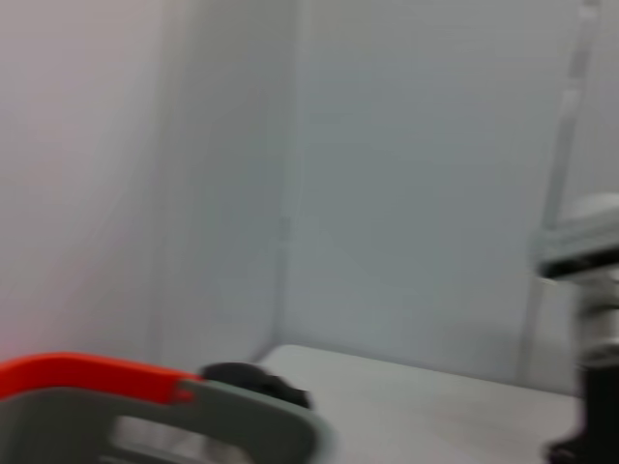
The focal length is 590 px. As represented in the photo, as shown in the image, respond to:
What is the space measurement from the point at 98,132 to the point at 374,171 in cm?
48.1

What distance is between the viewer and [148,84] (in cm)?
54.9

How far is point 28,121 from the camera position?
42.5 centimetres

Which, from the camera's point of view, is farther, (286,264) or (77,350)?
(286,264)

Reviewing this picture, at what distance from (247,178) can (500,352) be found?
0.45 m

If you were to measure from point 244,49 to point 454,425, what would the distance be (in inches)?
21.07

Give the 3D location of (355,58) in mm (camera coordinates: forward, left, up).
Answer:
(865, -77, 260)

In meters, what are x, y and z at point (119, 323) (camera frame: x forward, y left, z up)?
(0.555, 0.172, -0.082)

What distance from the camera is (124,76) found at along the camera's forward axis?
0.52m

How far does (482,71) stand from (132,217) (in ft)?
1.72

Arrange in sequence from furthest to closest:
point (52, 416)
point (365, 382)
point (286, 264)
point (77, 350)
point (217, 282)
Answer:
1. point (286, 264)
2. point (365, 382)
3. point (217, 282)
4. point (77, 350)
5. point (52, 416)

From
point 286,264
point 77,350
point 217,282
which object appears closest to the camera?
point 77,350

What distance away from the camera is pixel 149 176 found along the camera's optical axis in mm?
567

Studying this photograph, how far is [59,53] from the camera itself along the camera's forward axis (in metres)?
0.44

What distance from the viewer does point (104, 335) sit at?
538 millimetres

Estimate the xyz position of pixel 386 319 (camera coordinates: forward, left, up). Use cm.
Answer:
(92.1, -13.0, -13.1)

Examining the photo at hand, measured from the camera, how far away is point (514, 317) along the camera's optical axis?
0.86 meters

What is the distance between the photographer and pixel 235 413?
0.40m

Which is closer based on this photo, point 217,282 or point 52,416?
point 52,416

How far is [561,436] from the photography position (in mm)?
727

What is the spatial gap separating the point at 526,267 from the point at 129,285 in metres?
0.55

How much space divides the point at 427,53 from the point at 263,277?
1.326 ft

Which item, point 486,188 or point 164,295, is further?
point 486,188
